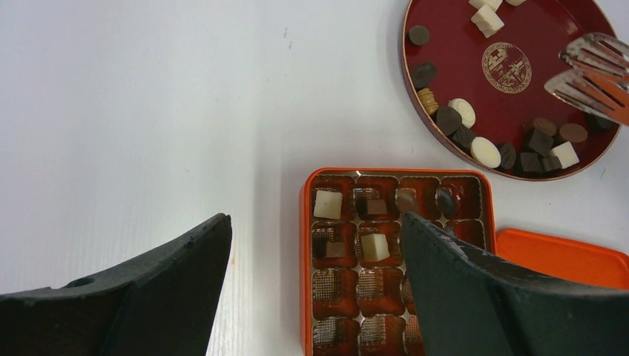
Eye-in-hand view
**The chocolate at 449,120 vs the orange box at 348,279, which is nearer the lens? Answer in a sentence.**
Of the chocolate at 449,120 and the orange box at 348,279, the one in front from the camera's view is the orange box.

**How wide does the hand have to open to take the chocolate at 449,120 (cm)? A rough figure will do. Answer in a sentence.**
The span of the chocolate at 449,120 from edge to edge is 3 cm.

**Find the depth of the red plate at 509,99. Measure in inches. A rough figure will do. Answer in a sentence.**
In camera coordinates, the red plate at 509,99 has a depth of 16 in.

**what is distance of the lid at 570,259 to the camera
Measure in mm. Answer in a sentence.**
Seen from the camera, the lid at 570,259 lies at a depth of 372 mm.

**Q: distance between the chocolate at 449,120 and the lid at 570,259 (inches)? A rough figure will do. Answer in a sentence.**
As the crow flies, the chocolate at 449,120 to the lid at 570,259 is 9 in.

